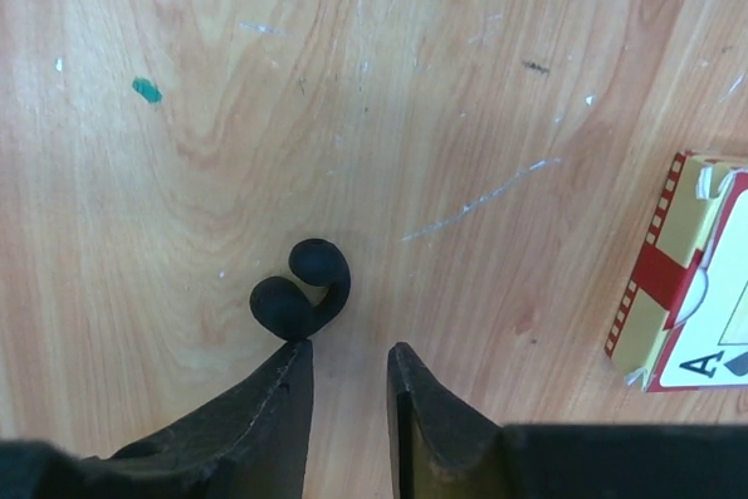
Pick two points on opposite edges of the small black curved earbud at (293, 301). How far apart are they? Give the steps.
True size ≈ 2.7 cm
Edge pixels: (267, 328), (342, 254)
Size in the image = √((342 - 267)² + (328 - 254)²) = 105 px
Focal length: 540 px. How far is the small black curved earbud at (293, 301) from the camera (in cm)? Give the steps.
Depth = focal length × true size / size in the image = 540 × 2.7 / 105 = 13.9 cm
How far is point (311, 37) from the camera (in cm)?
11.5
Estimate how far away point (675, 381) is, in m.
0.155
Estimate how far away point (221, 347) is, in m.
0.147
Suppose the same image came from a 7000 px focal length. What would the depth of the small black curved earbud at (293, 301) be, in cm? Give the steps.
Depth = focal length × true size / size in the image = 7000 × 2.7 / 105 = 180.0 cm
